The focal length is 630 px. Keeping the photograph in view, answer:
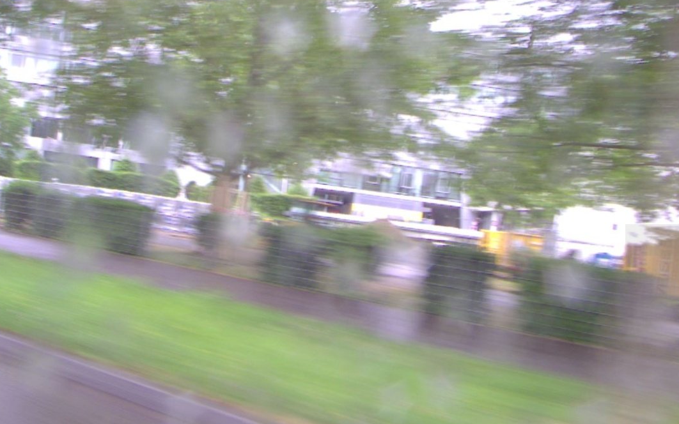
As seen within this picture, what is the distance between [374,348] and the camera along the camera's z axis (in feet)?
27.4

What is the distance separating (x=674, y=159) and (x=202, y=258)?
1684 cm

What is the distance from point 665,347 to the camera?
513 centimetres

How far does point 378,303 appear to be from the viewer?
14.8 m

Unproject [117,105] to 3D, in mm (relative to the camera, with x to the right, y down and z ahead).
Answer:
(-6990, -3213, 19698)

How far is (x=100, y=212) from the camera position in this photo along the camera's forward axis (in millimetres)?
19185

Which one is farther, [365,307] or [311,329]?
[365,307]

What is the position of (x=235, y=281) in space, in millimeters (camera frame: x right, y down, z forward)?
(-2575, 1651, 15439)

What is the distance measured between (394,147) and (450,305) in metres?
9.43

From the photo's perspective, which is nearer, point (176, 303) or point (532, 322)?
point (176, 303)

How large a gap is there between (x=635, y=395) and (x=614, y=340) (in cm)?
740

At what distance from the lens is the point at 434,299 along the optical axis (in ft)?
45.0

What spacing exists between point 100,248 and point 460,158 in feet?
36.4

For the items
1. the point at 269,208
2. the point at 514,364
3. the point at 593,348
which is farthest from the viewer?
the point at 269,208

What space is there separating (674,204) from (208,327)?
5.14m

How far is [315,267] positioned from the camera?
51.6 ft

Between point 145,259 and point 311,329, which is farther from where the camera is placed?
point 145,259

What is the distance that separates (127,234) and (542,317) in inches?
473

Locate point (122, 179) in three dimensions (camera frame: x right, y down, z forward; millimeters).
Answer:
(-16064, -2278, 46077)

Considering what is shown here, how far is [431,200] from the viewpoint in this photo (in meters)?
80.6

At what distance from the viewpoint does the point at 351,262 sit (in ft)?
48.4

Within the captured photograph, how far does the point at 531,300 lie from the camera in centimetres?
1264

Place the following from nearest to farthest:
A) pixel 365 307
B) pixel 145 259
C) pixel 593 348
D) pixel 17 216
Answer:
pixel 593 348 < pixel 365 307 < pixel 145 259 < pixel 17 216
